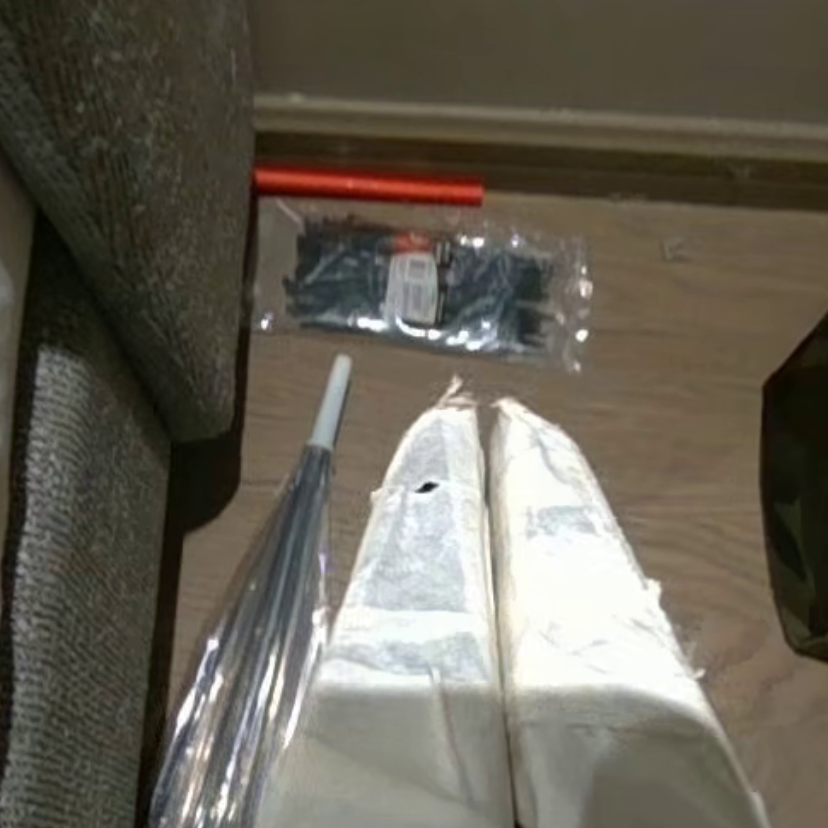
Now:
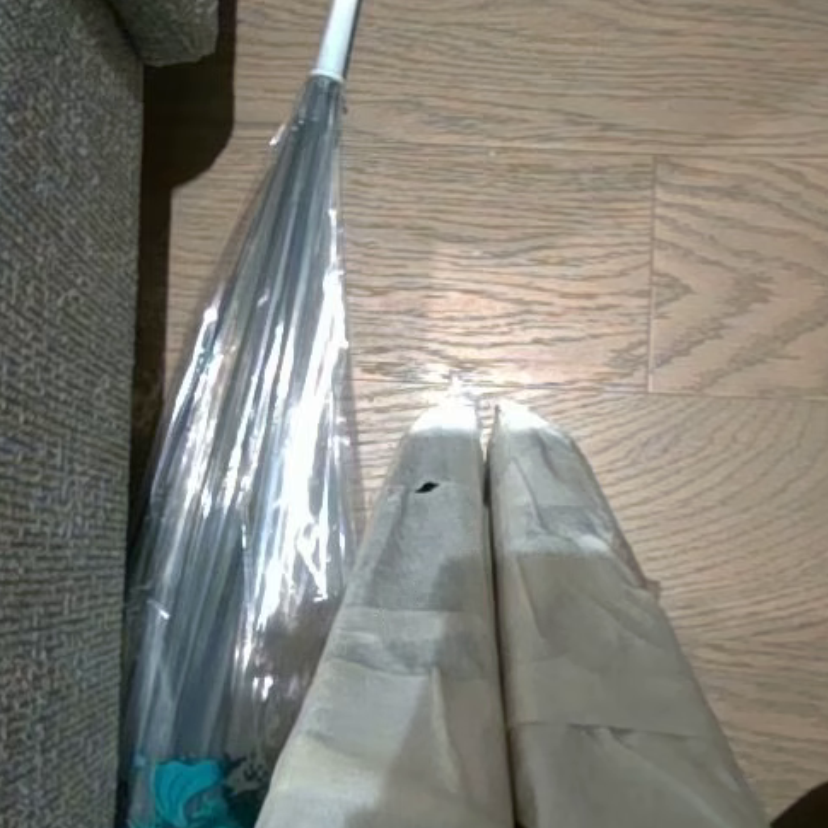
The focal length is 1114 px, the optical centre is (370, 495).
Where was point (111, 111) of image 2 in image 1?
[147, 481]
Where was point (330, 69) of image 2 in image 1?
[323, 439]
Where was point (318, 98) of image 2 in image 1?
[312, 463]
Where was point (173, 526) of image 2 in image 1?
out of view
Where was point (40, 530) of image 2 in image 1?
out of view
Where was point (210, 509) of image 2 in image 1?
[205, 819]
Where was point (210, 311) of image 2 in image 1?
[213, 640]
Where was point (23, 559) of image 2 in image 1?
out of view
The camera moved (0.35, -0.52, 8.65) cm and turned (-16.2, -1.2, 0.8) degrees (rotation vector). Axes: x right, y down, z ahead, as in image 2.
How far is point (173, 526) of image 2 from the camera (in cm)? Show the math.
Same point in image 1: out of view, so can't triangulate
Depth ≈ 56.6 cm
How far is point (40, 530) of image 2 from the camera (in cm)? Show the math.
Same point in image 1: out of view, so can't triangulate
Depth ≈ 37.3 cm
